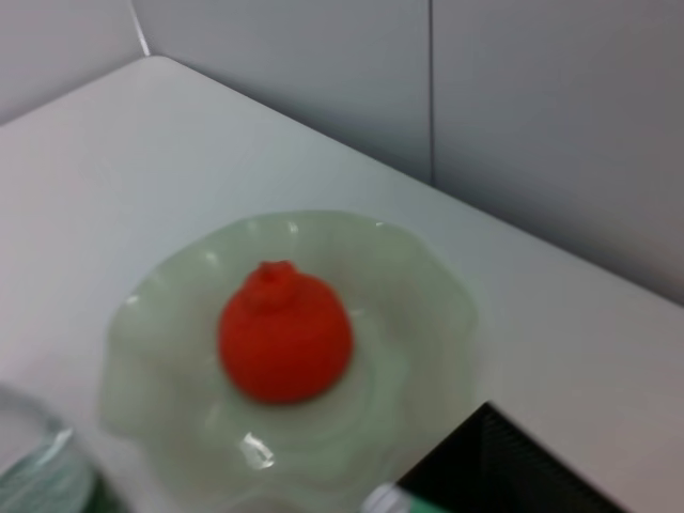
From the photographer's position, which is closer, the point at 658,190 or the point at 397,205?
the point at 658,190

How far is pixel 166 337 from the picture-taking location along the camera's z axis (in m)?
0.418

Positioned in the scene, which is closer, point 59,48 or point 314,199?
point 314,199

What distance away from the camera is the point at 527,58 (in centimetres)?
42.5

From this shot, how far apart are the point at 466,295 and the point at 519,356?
5.6 centimetres

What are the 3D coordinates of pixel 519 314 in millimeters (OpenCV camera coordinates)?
(115, 38, 437)

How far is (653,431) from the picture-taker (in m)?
0.365

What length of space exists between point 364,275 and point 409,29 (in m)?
0.187

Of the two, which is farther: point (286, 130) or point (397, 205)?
point (286, 130)

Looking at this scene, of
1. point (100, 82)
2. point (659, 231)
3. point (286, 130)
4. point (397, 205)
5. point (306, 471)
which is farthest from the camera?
point (100, 82)

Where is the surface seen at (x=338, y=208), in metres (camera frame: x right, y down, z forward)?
(-0.009, -0.041, 0.539)

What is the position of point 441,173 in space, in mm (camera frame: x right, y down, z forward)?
(79, -72, 555)

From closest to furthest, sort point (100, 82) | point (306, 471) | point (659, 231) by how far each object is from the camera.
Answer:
point (306, 471) < point (659, 231) < point (100, 82)

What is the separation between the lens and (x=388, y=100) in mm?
547

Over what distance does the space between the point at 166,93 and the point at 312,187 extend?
256mm

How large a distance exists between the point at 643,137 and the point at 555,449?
0.196m

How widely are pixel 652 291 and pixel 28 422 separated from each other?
42.9cm

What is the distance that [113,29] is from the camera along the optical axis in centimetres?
73.7

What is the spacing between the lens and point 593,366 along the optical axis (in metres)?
0.400

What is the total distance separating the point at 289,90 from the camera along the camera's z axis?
639 millimetres

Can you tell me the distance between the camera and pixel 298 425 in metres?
0.389

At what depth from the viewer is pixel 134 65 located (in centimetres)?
77.1

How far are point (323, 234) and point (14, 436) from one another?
0.784 ft
